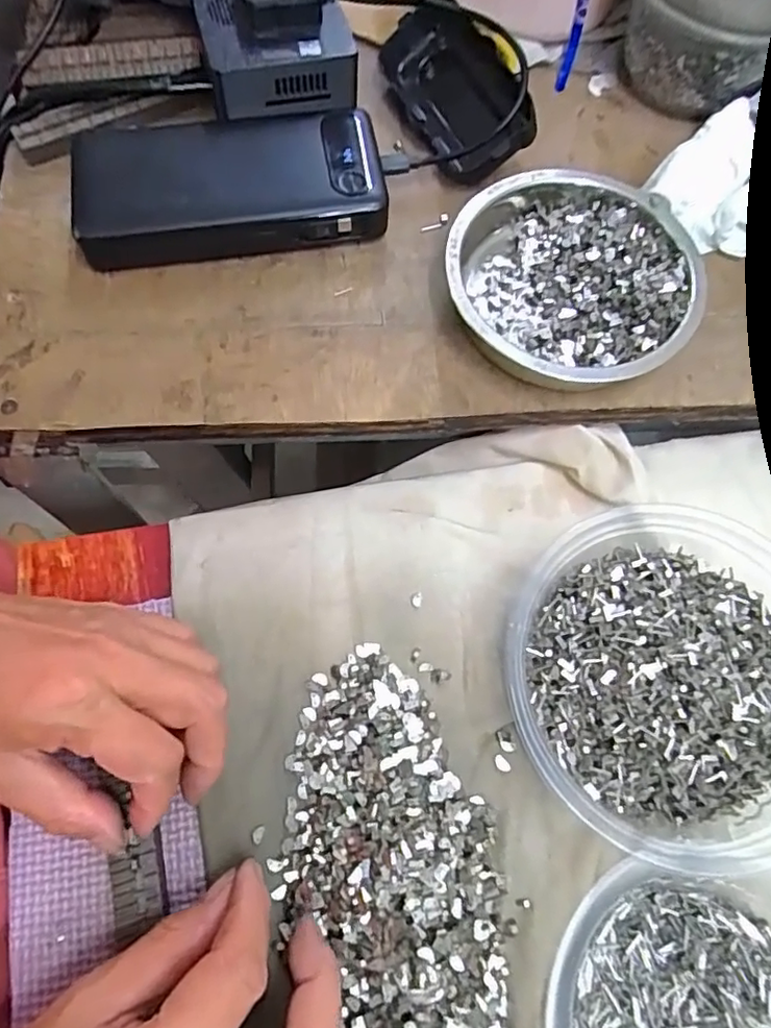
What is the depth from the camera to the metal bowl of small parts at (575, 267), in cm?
30.6
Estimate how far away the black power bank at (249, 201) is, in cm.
31.8
